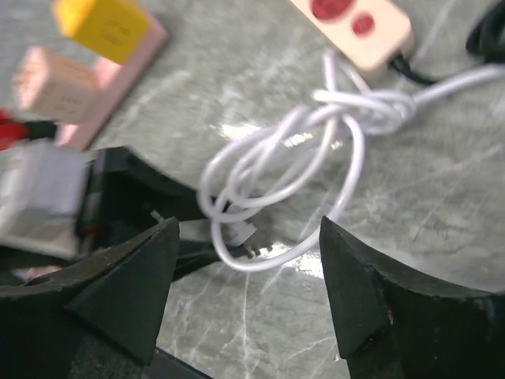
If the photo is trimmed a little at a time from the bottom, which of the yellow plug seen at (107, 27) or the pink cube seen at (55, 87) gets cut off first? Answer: the pink cube
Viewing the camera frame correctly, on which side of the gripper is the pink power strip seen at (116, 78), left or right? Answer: left
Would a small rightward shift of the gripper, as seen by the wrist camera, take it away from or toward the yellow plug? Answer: away from
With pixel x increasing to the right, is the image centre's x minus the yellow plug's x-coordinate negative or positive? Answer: positive
